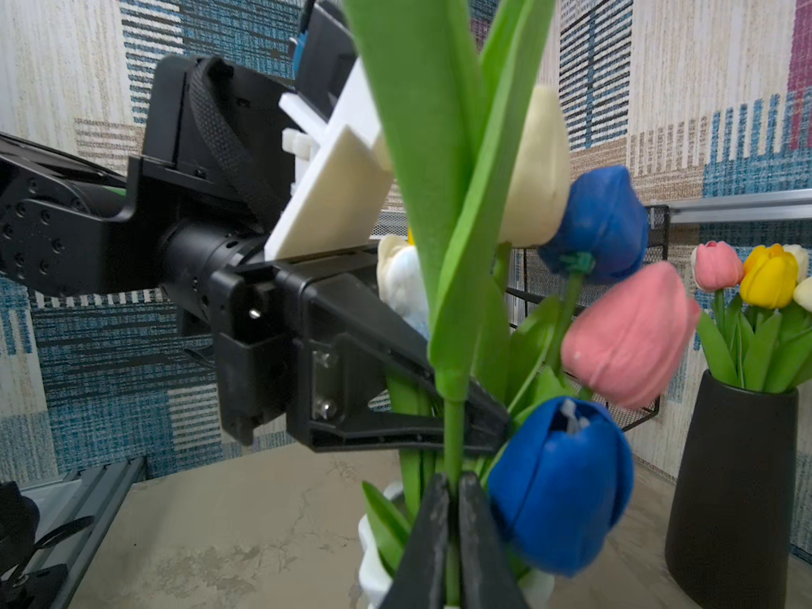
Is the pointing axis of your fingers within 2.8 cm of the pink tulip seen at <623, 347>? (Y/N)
N.
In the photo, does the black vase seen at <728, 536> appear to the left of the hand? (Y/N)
N.
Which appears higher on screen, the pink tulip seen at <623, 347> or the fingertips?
In the shot, the pink tulip seen at <623, 347> appears higher than the fingertips.
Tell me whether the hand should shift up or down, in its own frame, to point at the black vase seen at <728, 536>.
It's down in the gripper's frame.
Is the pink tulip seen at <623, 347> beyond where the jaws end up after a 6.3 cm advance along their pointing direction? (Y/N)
N.
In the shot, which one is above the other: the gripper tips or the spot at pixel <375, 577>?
The gripper tips appear above the spot at pixel <375, 577> in the shot.
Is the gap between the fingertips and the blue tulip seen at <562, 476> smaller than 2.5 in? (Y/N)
Y.
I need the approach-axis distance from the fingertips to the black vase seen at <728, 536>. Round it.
Estimated 13 cm.
